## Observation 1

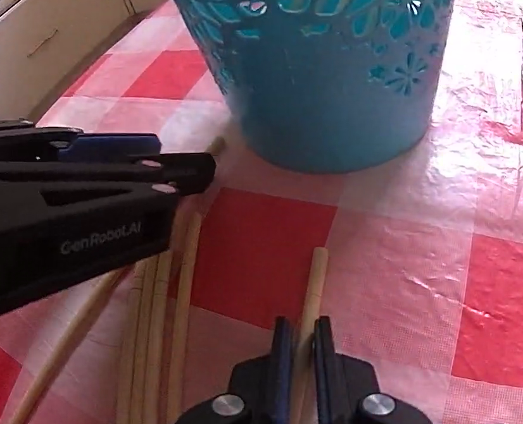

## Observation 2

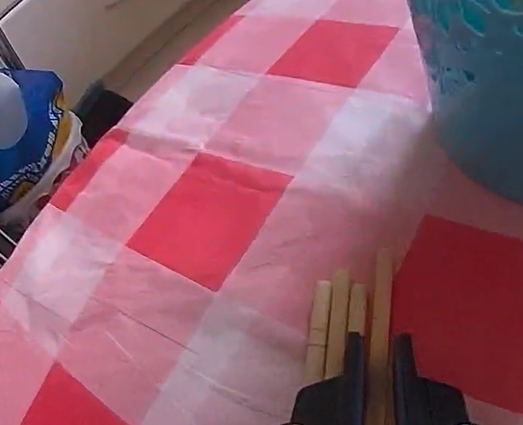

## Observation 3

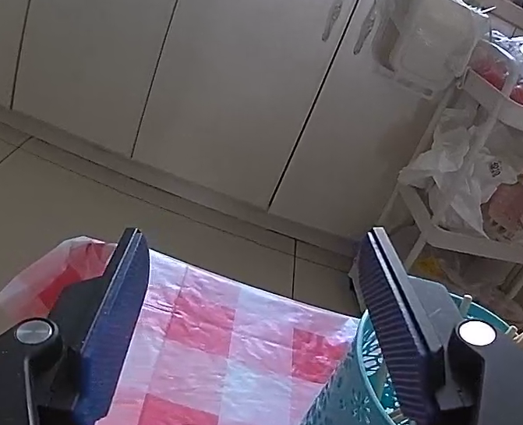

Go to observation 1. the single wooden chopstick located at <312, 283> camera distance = 14.0 centimetres
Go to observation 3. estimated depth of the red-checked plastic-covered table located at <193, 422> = 32.5 centimetres
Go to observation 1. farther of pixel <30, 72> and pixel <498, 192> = Pixel <30, 72>
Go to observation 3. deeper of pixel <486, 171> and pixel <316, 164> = Pixel <316, 164>
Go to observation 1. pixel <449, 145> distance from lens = 16.3 centimetres
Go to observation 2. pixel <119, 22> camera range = 116.5 centimetres
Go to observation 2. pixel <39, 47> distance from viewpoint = 100.5 centimetres
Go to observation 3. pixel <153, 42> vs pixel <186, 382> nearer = Pixel <186, 382>
